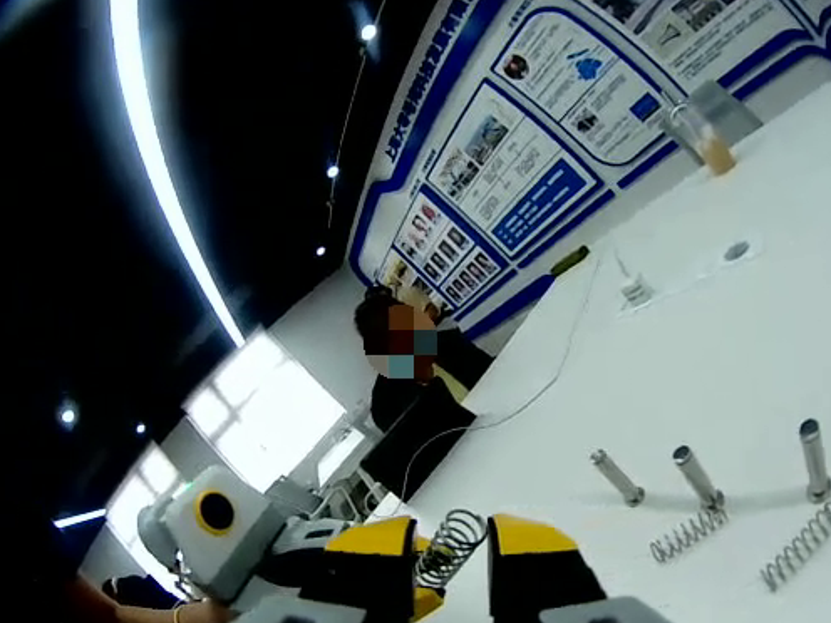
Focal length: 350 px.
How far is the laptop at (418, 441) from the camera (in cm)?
68.7
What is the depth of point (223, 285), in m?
3.432
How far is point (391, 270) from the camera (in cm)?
436.9
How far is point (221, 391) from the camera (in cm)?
407.7
